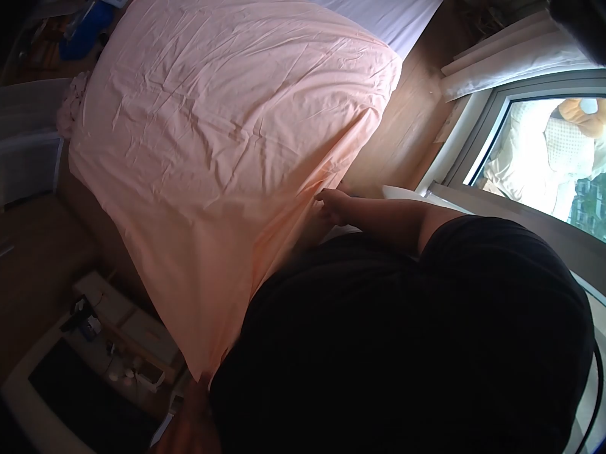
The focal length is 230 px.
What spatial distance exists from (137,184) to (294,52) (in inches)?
29.73

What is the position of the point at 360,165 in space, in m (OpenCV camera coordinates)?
(0.300, -0.322, 1.165)

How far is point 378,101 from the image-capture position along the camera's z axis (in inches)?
25.53

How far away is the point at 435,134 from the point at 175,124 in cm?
120.0

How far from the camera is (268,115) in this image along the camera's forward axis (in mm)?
659

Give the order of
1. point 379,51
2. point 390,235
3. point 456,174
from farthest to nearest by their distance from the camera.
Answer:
point 456,174 > point 379,51 > point 390,235

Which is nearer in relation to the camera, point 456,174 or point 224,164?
point 224,164

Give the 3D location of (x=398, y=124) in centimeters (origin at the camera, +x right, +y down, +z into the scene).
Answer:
(48.9, -53.6, 105.4)

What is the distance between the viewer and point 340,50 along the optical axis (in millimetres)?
569

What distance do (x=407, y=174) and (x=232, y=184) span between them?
862 millimetres

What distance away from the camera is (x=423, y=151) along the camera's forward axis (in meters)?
1.050

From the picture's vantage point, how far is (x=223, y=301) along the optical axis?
52.1 cm

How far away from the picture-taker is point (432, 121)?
0.997 metres

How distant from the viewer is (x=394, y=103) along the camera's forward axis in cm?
102.6

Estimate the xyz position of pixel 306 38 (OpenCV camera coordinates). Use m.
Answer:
(-0.001, -0.603, 0.564)

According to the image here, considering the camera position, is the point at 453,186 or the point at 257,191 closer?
the point at 257,191

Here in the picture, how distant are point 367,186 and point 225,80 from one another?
83.9cm

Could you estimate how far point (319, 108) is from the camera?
64.3cm

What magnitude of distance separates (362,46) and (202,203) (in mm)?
732

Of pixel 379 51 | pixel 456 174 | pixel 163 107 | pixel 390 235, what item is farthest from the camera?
pixel 456 174

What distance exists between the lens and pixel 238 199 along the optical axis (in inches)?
27.50

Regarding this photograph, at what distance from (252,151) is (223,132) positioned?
12.2 cm
